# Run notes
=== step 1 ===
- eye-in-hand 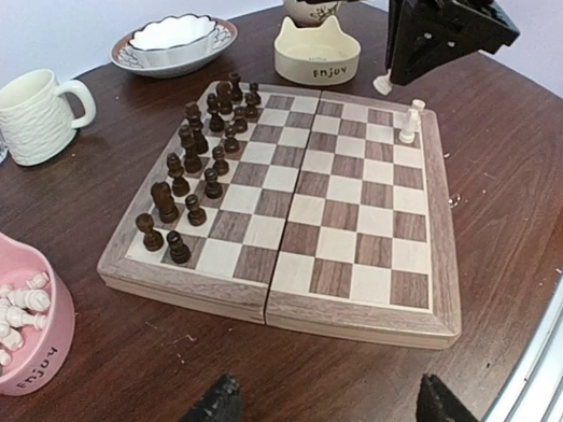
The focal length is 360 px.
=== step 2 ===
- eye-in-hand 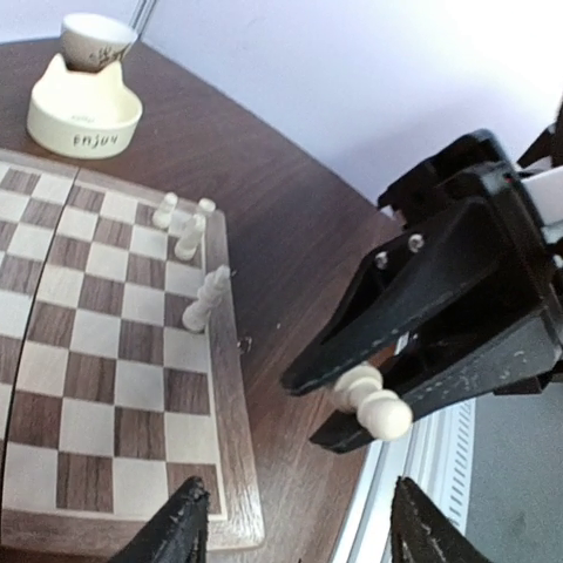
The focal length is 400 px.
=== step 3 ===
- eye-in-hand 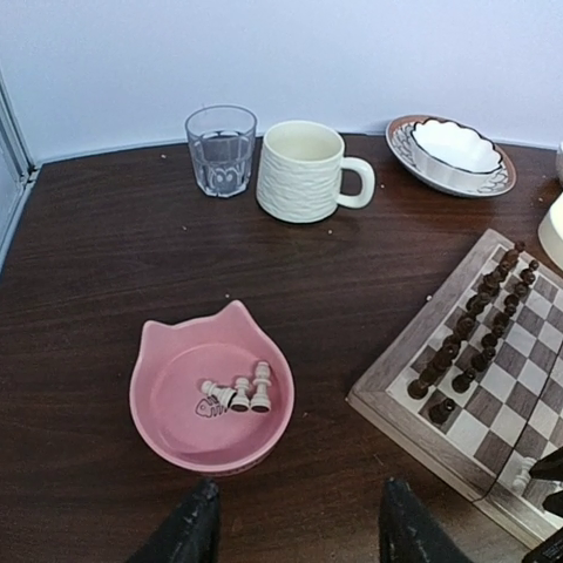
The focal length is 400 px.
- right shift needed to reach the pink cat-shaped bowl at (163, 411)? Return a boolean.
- False
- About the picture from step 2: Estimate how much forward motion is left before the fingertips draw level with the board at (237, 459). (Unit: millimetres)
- About 97 millimetres.
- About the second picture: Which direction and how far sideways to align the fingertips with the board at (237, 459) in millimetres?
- Left 38 millimetres.
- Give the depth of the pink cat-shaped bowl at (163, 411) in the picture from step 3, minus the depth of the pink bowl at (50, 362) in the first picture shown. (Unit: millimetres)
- 103 millimetres.
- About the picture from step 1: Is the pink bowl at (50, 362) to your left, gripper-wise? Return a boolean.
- True
